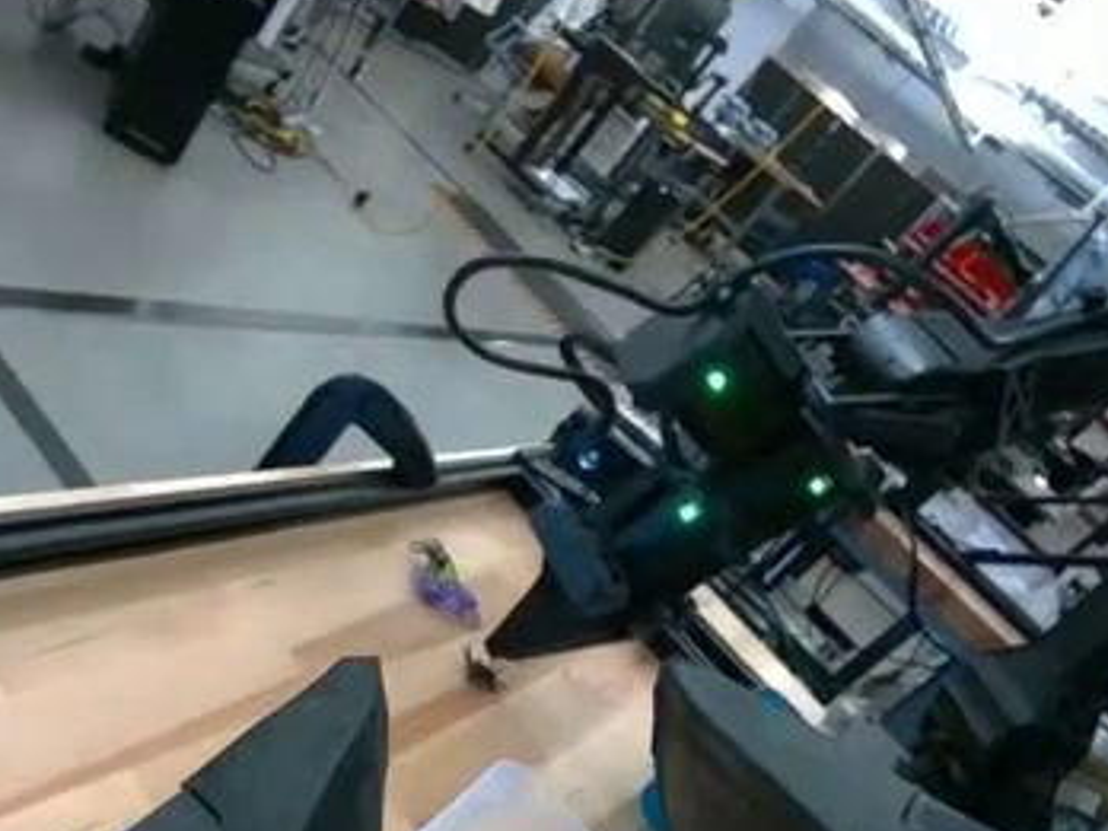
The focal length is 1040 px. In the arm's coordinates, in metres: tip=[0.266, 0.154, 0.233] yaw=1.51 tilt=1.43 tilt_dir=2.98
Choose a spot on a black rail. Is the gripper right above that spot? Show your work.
Black rail: at (52, 526)
Going straight down, the gripper lands: below the picture
Offset right in the picture ≈ -0.060 m
Offset up in the picture ≈ 0.298 m
Picture right, in the arm's axes = (cos(yaw), sin(yaw)) = (cos(1.51), sin(1.51)) = (0.061, 0.998)
Picture up, in the arm's axes = (-sin(yaw), cos(yaw)) = (-0.998, 0.061)
Move = offset right × picture right + offset up × picture up = -0.060 × (0.061, 0.998) + 0.298 × (-0.998, 0.061) = (-0.301, -0.042) m
New position = tip + move = (0.266, 0.154) + (-0.301, -0.042) = (-0.035, 0.112) m
Length of the move = √((-0.301)² + (-0.042)²) = 0.304 m
Lined up (within 0.02 m)? 0.304 ≥ 0.02, so no
